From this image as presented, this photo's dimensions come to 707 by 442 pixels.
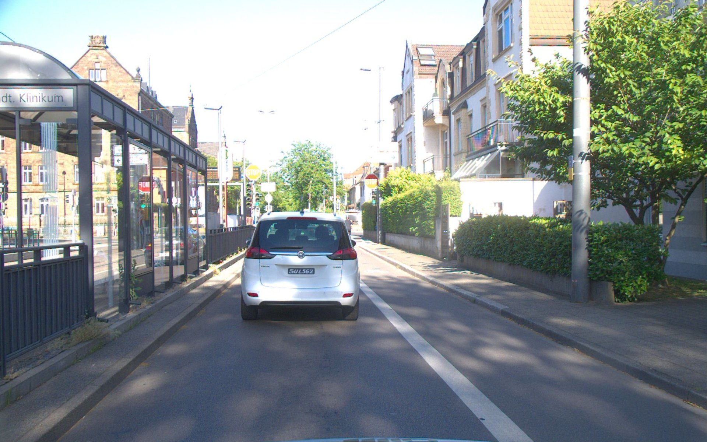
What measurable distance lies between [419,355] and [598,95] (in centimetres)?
620

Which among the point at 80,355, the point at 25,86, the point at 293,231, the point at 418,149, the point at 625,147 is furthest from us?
the point at 418,149

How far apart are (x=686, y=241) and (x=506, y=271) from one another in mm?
4405

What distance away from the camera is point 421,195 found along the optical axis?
23445mm

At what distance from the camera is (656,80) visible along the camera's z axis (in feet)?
32.7

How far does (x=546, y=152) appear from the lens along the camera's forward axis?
41.8ft

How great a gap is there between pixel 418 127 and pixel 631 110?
104 ft

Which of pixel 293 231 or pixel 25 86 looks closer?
pixel 25 86

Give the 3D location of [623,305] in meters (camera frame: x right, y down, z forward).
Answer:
(4.14, 1.31, 9.33)

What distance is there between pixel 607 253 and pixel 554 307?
1.21m

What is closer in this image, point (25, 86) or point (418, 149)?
point (25, 86)

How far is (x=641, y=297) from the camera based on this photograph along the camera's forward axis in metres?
9.98

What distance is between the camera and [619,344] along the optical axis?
6.89m

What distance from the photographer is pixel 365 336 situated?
310 inches

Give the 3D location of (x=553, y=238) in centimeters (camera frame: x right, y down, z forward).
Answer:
(378, 39, 1157)

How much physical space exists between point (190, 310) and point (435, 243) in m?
14.2

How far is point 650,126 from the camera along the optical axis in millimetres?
10091

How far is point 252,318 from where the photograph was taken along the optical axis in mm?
8831

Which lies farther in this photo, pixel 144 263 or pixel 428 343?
pixel 144 263

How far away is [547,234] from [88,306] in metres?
8.60

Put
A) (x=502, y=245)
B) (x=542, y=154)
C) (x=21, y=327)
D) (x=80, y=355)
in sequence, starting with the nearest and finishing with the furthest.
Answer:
(x=21, y=327), (x=80, y=355), (x=542, y=154), (x=502, y=245)

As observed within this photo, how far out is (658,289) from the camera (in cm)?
1100

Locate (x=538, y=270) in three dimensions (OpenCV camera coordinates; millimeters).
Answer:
(3771, 1057, 12535)
